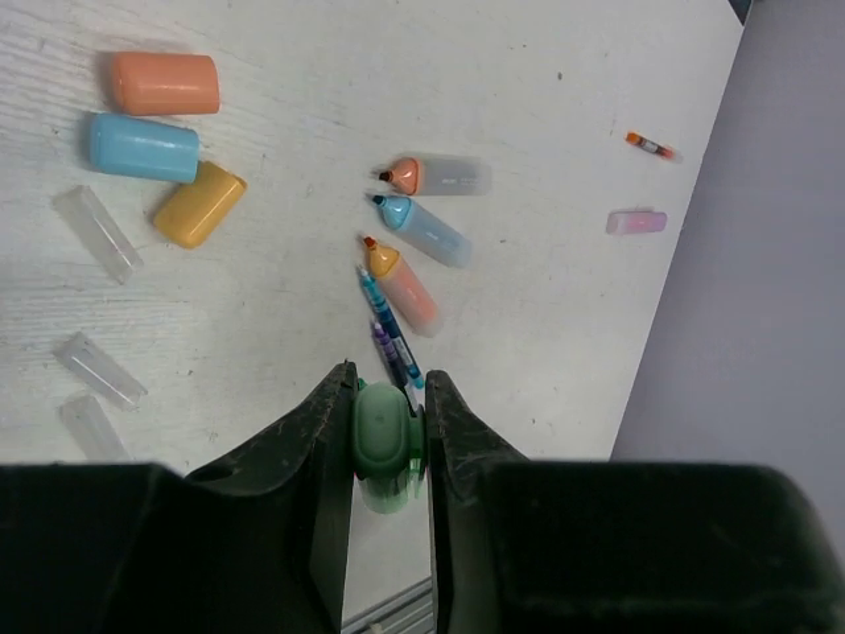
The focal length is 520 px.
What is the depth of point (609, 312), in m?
0.63
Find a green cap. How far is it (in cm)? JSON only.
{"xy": [383, 443], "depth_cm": 11.9}
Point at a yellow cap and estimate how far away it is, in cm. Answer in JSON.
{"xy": [198, 204], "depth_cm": 23.4}
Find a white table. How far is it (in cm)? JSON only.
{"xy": [264, 53], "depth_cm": 25.1}
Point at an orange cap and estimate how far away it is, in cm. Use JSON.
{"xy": [164, 82], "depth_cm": 20.9}
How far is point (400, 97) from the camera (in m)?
0.32
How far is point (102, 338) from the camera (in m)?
0.24
